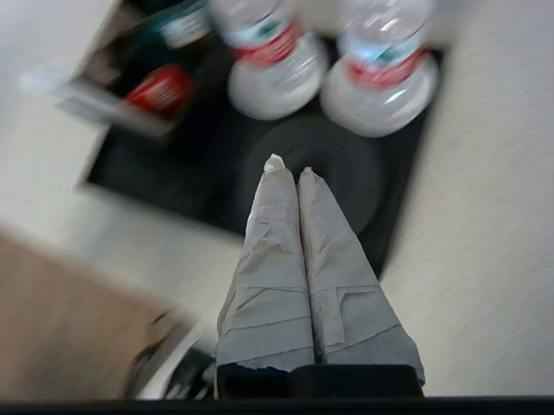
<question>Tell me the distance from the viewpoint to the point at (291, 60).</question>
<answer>The point at (291, 60) has a depth from the camera of 0.348 m.</answer>
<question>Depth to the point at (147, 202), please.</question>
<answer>Relative to the camera, the point at (147, 202) sits at a depth of 0.412 m.</answer>
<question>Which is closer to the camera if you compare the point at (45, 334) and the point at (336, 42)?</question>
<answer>Between the point at (336, 42) and the point at (45, 334), the nearer to the camera turns out to be the point at (336, 42).</answer>
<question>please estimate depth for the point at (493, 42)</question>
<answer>Seen from the camera, the point at (493, 42) lies at a depth of 0.345 m.</answer>
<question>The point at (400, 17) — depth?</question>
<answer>The estimated depth of the point at (400, 17) from the camera is 0.245 m.</answer>
